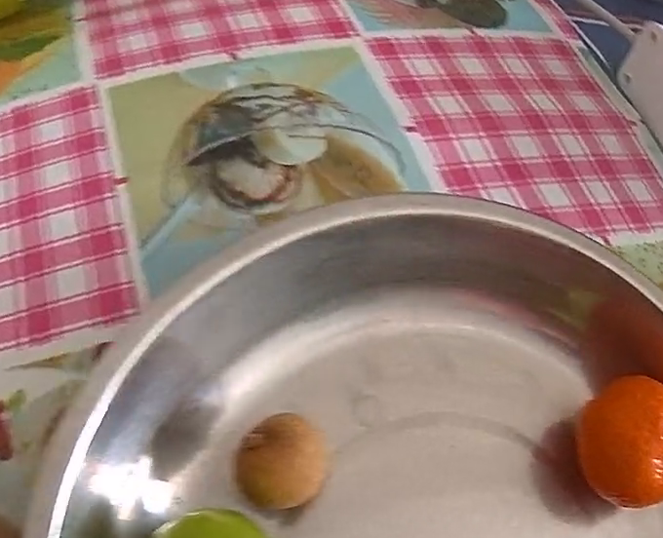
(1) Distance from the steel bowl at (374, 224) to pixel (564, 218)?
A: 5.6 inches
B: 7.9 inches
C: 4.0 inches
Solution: C
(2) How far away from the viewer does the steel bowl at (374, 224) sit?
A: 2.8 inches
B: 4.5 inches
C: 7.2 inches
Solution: C
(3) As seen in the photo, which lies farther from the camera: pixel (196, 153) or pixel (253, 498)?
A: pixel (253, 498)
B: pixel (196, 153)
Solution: B
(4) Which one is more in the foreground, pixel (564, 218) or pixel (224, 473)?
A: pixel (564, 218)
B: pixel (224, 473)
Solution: B
